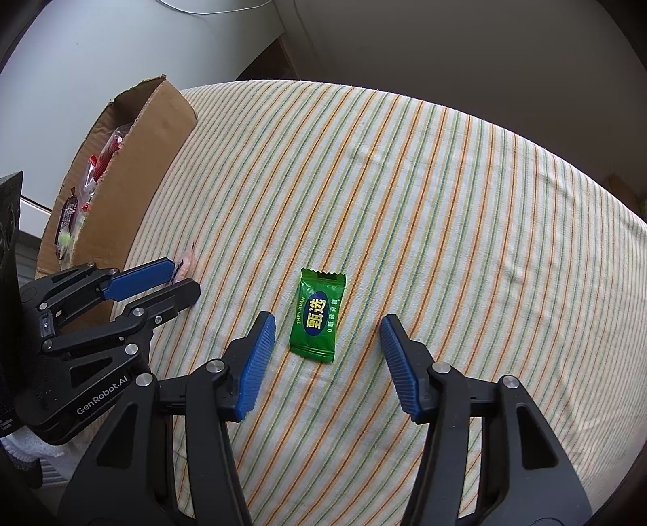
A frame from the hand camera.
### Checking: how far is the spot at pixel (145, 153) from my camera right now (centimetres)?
Along the camera's viewing axis, the spot at pixel (145, 153) is 15.7 centimetres out.

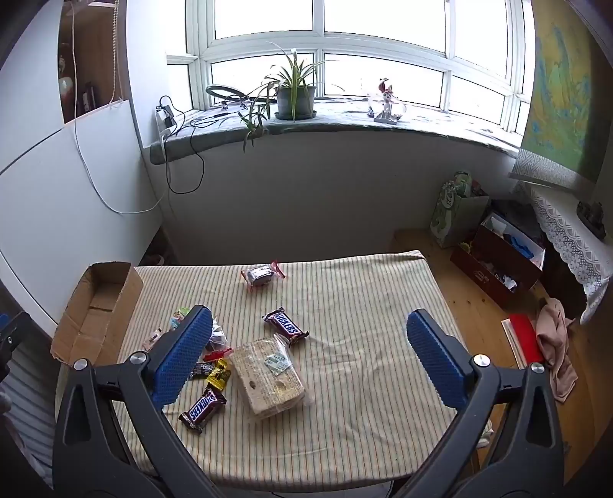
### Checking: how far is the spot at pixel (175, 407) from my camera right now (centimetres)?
Along the camera's viewing axis, the spot at pixel (175, 407) is 25.0 centimetres out.

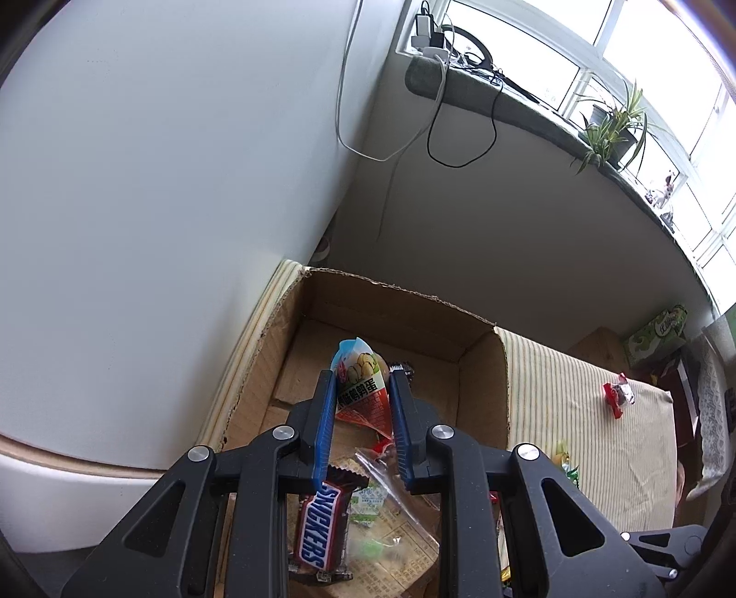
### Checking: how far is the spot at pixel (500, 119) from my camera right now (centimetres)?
Along the camera's viewing axis, the spot at pixel (500, 119) is 40.6 centimetres out.

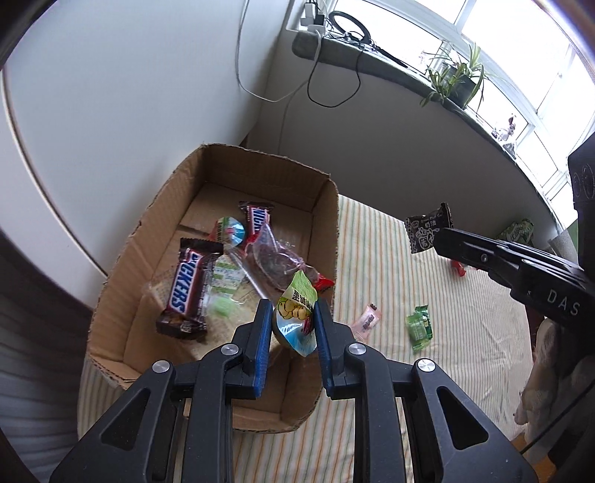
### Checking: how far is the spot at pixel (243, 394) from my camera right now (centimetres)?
Along the camera's viewing axis, the spot at pixel (243, 394) is 6.5 centimetres out.

